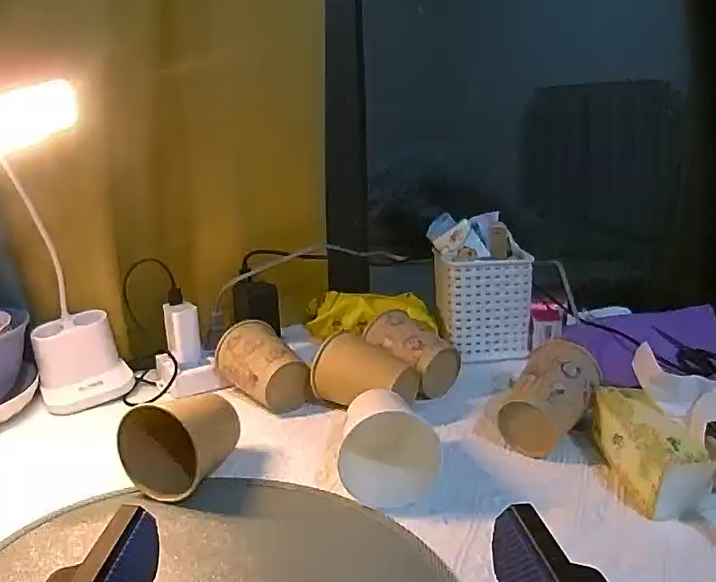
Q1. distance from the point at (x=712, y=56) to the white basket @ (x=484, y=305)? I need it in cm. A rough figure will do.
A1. 90 centimeters

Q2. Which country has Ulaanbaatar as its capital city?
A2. Mongolia

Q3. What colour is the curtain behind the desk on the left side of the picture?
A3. The curtain is a mustard yellow.

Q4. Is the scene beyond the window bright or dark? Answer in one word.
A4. Dark

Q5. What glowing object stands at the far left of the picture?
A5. A desk lamp

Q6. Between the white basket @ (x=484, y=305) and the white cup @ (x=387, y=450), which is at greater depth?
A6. The white basket

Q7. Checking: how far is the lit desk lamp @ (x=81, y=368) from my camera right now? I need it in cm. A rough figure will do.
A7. 53 centimeters

